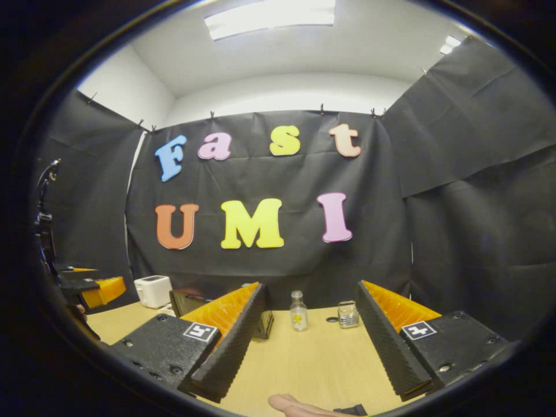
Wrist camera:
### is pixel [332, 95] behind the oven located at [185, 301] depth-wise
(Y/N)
Y

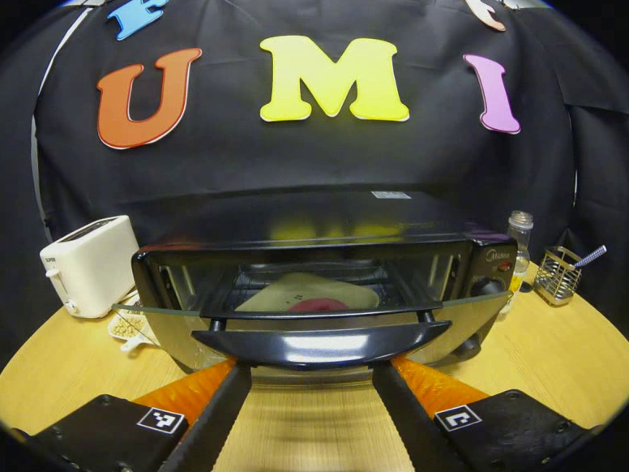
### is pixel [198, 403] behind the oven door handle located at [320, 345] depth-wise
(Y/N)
N

